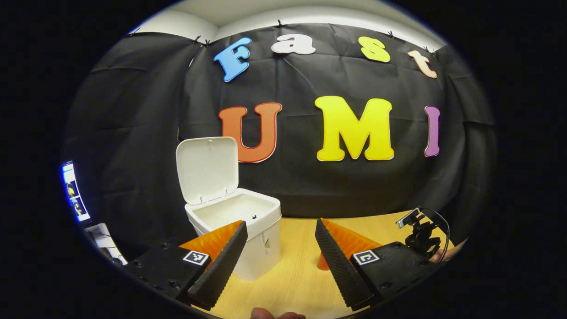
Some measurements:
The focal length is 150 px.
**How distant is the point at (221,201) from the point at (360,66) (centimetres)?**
Just about 84.2 cm.

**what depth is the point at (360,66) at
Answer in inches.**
I'd estimate 19.0 in.

